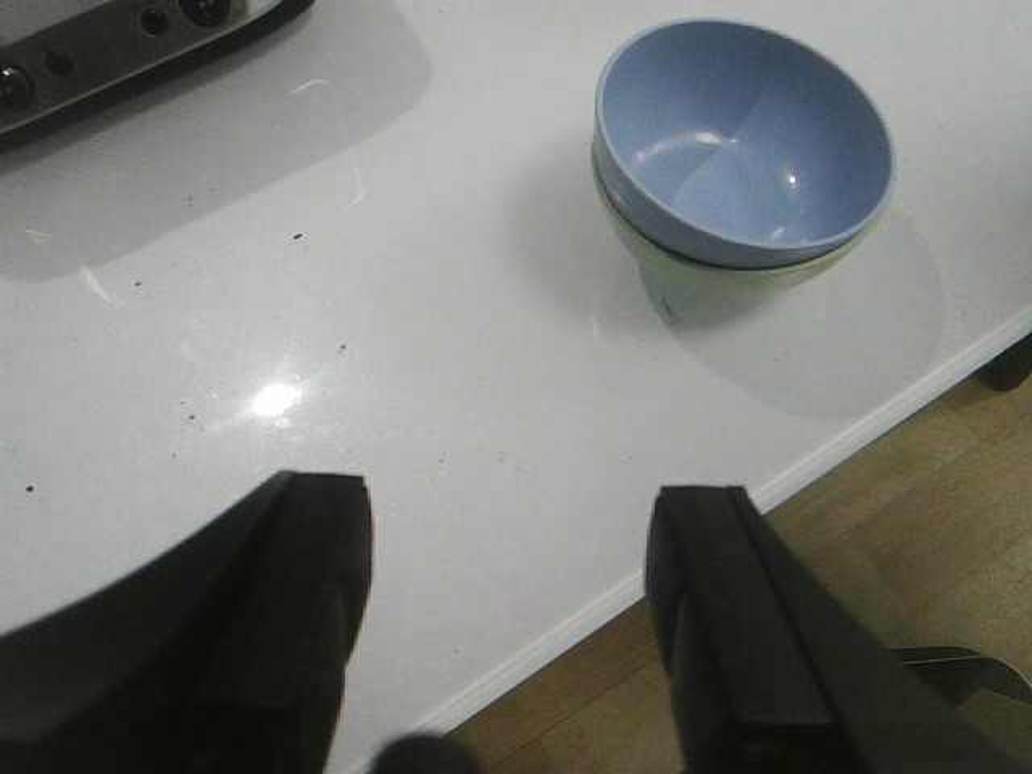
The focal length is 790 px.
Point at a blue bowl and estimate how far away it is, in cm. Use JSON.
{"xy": [744, 152], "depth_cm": 40.2}
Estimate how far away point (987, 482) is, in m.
1.077
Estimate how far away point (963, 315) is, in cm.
37.4
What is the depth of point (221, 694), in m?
0.076
